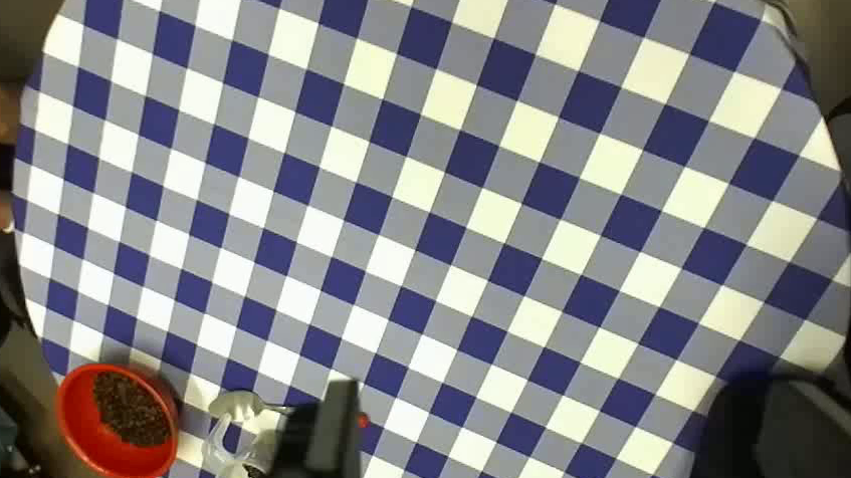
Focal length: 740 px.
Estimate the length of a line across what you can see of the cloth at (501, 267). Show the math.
Actual span ≈ 90.9 cm
Endpoints: (22, 267), (849, 267)
Span in pixels = 849 − 22 = 827 px
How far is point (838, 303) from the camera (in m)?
0.665
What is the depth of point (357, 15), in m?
0.685
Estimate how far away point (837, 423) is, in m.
0.137
